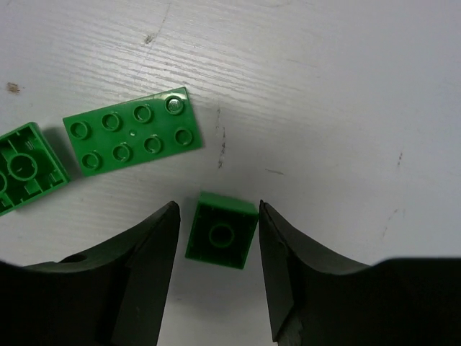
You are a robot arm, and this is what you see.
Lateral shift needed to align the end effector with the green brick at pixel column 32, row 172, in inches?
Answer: 3.5 in to the left
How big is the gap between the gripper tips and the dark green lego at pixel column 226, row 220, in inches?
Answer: roughly 0.3 in
